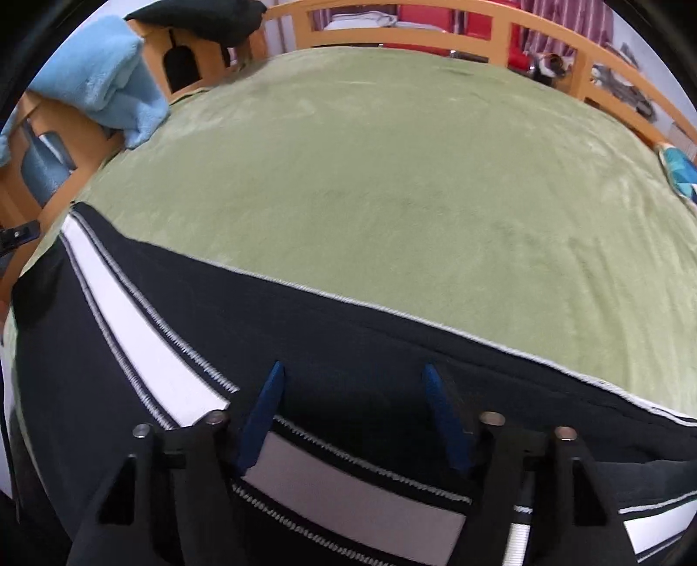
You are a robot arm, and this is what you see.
Operator: Is the spot at pixel (x=365, y=396) located more distant from the camera compared to the spot at pixel (x=269, y=291)? True or false?
Robot: False.
Operator: Camera distance of the spot at pixel (x=198, y=96) in centimeters? Tell me briefly.
Robot: It's 56.0 cm away.
Operator: Tell me how far into the scene the spot at pixel (x=449, y=250) sits, measured from the camera. Use centimeters. Tell me briefly.
Robot: Somewhere near 16.9 cm.
